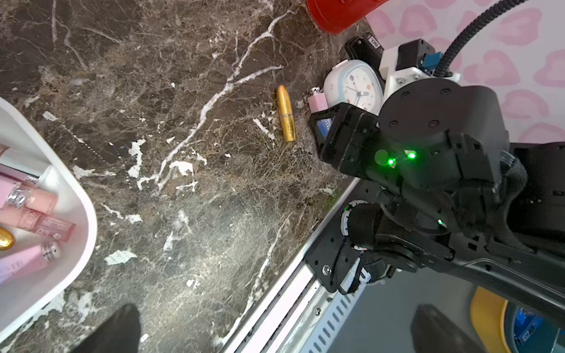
1. Find the distance between pixel column 354, row 94 and the camera. Report lengths in cm.
approximately 44.0cm
2. Tell which is farther away: pixel column 171, row 282 or pixel column 419, row 15.
pixel column 419, row 15
3. If I'm looking through this camera, how far away is pixel column 283, row 33 in cm?
approximately 40.8cm
4. Pixel column 130, row 85 is less than 40cm from camera, true? True or false?
true
